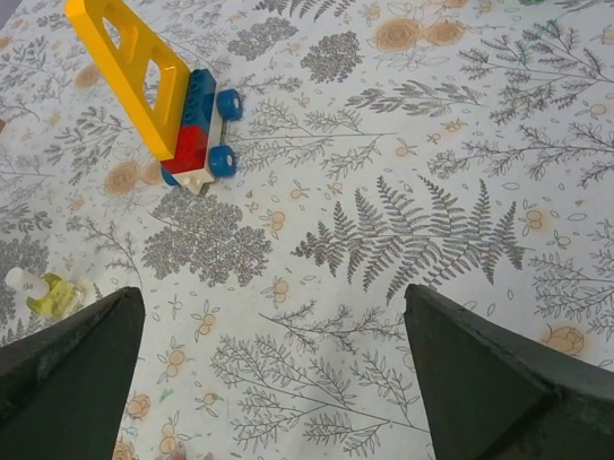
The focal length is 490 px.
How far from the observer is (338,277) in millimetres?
351

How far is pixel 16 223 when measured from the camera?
0.483 metres

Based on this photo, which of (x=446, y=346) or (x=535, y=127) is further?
(x=535, y=127)

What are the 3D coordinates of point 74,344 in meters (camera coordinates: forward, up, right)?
(0.097, -0.024, -0.048)

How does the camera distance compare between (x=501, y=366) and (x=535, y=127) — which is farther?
(x=535, y=127)

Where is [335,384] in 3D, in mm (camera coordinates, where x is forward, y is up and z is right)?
(317, -100, 18)

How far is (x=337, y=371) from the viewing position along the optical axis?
32.0 centimetres

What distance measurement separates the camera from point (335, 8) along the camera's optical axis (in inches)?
19.03

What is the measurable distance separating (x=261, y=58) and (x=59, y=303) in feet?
0.969

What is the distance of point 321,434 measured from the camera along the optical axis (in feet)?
1.000

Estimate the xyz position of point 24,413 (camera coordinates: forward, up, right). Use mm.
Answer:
(78, -31, -47)

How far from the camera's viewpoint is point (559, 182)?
33.5 centimetres

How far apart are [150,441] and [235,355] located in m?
0.084

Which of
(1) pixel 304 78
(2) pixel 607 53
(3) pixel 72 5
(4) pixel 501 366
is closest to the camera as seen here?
(4) pixel 501 366

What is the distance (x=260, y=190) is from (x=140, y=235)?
11.6 centimetres

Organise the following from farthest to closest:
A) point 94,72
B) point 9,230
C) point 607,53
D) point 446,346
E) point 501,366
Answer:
point 94,72 → point 9,230 → point 607,53 → point 446,346 → point 501,366

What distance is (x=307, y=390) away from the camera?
320 mm

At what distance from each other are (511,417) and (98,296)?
0.388 m

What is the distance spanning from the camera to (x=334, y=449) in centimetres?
29.9

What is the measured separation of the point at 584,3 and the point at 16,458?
0.467 m

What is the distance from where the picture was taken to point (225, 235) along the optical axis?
0.397 metres

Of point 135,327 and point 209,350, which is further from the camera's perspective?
point 209,350

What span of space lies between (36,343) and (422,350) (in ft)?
0.314
